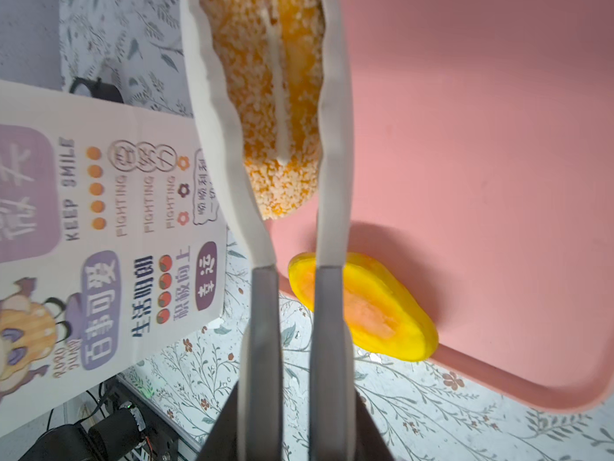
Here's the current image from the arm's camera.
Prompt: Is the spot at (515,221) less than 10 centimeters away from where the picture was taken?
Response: no

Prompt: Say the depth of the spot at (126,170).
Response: The z-distance from the camera to the spot at (126,170) is 22.0 centimeters.

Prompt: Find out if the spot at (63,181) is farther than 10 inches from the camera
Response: no

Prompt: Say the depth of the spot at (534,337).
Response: Along the camera's viewing axis, the spot at (534,337) is 20.4 centimeters out.

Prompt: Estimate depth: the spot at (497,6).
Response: Looking through the camera, the spot at (497,6) is about 19.1 centimeters away.

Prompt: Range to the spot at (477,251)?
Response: The range from the camera to the spot at (477,251) is 21.4 centimeters.

